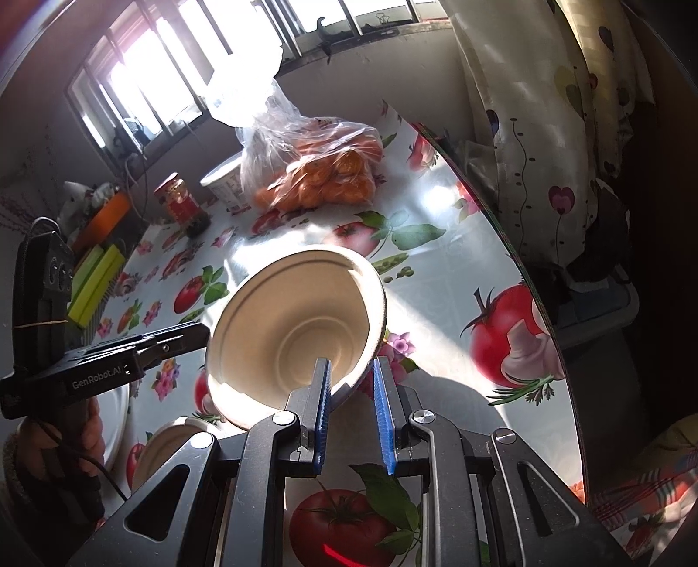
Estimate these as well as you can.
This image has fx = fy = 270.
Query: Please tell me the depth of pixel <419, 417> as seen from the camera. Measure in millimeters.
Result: Depth: 79 millimeters.
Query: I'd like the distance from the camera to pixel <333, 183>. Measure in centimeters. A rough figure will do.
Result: Depth: 31 centimeters.
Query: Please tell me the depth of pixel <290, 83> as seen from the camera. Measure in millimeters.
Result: Its depth is about 458 millimeters.
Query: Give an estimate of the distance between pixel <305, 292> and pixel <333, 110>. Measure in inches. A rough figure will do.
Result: Roughly 20 inches.
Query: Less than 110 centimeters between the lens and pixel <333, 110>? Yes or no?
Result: Yes.
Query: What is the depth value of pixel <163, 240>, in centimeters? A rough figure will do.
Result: Roughly 60 centimeters.
